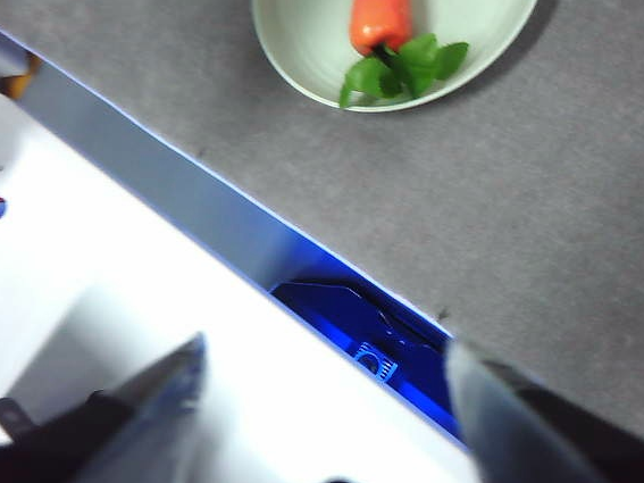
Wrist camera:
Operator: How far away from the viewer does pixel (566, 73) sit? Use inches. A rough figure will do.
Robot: roughly 13 inches
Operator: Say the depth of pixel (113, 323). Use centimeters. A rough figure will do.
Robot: roughly 40 centimeters
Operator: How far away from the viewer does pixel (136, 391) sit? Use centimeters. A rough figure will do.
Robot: roughly 10 centimeters
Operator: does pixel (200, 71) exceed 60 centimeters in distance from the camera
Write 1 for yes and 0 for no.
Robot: 0
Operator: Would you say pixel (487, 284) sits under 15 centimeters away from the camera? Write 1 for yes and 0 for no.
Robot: 0
